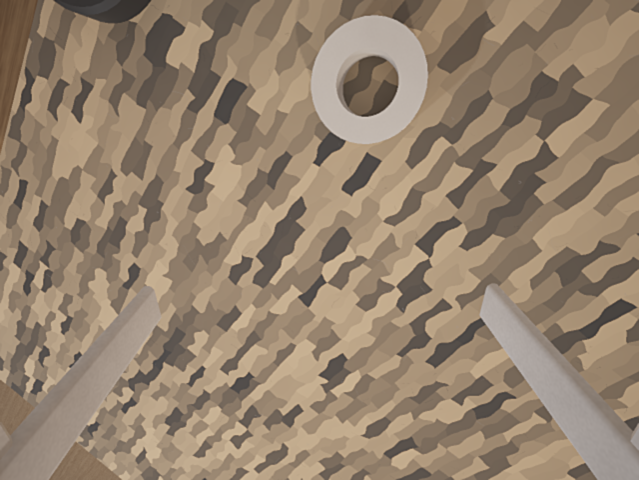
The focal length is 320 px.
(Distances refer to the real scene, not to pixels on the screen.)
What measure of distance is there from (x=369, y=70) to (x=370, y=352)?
186 mm

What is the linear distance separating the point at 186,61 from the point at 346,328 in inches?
8.18

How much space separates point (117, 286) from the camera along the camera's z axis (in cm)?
27.9

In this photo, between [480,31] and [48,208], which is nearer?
[480,31]

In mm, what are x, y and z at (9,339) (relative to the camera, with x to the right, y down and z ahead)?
(-331, 106, 343)

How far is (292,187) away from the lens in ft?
0.693

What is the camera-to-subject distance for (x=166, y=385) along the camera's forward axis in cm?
30.3

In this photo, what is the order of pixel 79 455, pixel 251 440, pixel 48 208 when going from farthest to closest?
1. pixel 79 455
2. pixel 251 440
3. pixel 48 208

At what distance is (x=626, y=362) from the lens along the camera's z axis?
0.193 meters

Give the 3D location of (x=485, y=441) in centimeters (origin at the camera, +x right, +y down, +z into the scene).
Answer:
(12.1, 14.7, 23.5)

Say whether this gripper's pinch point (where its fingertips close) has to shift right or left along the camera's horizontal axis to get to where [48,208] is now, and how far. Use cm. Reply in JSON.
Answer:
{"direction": "left", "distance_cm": 22.9}

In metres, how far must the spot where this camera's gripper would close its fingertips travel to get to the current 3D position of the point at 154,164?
0.190

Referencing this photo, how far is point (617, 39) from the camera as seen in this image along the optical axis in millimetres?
149

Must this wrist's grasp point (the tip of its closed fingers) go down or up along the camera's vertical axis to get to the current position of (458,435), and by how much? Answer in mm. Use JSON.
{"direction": "down", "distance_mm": 126}

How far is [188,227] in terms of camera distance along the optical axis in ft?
0.792

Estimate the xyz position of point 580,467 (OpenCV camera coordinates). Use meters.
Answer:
(0.181, 0.157, 0.222)

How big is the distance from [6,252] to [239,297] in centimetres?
23.9

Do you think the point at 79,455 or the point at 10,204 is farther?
the point at 79,455

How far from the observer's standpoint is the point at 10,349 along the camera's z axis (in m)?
0.348

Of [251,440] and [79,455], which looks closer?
[251,440]

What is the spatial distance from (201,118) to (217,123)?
12mm

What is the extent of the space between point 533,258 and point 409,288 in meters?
0.073

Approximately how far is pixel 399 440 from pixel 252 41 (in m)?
0.301

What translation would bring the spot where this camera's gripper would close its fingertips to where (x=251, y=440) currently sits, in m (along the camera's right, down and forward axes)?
(-0.064, 0.166, 0.194)

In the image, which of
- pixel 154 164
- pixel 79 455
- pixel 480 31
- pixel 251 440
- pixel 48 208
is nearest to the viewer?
pixel 480 31

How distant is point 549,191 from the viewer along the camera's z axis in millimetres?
175

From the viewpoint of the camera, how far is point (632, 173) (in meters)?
0.164
